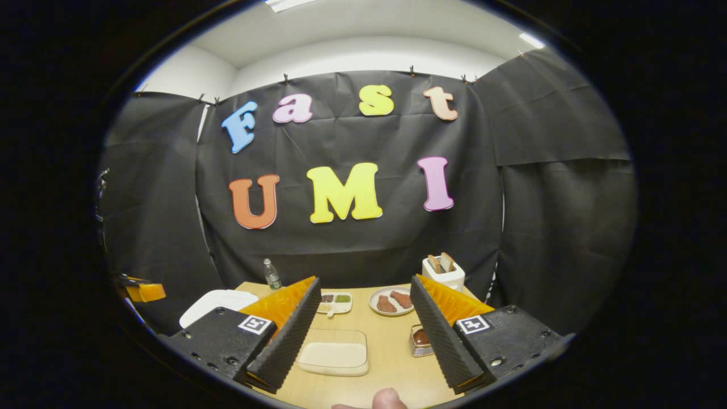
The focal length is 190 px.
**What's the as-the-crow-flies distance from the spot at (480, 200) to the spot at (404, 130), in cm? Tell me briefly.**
Straight line: 65.2 cm.

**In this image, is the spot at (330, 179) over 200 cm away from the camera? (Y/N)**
N

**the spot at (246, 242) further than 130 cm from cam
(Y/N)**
N

